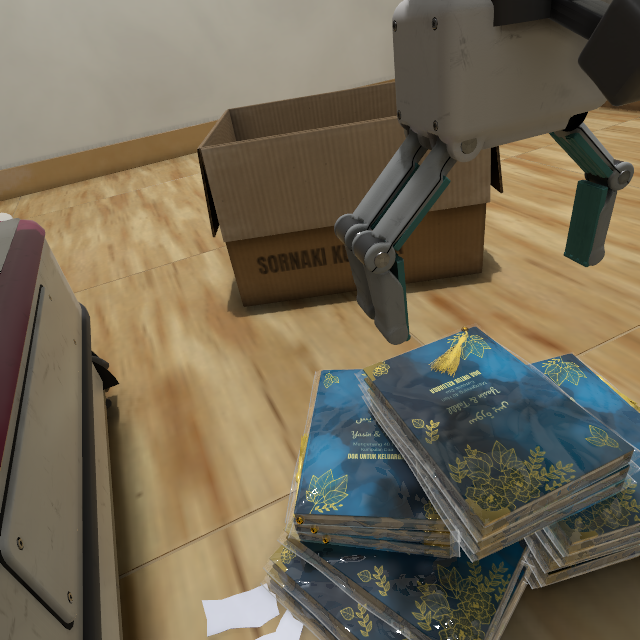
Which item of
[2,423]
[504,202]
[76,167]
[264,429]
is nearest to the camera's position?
[2,423]

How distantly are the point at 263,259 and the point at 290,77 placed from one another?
1284mm

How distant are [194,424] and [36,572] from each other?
1.081 ft

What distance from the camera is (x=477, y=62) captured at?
17.3 centimetres

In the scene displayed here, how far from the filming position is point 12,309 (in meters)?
0.290

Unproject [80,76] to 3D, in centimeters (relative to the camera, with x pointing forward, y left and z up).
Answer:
(141.9, 74.2, 75.5)

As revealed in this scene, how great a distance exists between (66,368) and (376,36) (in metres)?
1.824

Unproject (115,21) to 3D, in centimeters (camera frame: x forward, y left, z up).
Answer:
(139.2, 62.2, 90.7)

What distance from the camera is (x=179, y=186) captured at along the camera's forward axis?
1323 millimetres

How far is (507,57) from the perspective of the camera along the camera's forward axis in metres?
0.176

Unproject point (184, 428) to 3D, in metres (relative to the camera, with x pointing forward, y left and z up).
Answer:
(0.514, 0.152, -0.122)

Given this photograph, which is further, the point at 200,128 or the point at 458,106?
the point at 200,128

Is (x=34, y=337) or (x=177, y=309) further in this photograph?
(x=177, y=309)

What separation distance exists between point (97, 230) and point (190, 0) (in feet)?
2.849

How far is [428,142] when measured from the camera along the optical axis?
0.704 ft

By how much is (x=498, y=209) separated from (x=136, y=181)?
3.612 ft

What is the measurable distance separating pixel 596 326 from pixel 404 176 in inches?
17.84

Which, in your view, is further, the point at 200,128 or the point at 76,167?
the point at 200,128

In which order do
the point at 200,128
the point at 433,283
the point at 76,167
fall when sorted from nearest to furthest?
the point at 433,283
the point at 76,167
the point at 200,128

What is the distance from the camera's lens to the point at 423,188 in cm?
20.1

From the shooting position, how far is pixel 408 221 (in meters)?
0.203

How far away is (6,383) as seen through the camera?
23.2 centimetres

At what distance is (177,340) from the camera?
2.174 feet
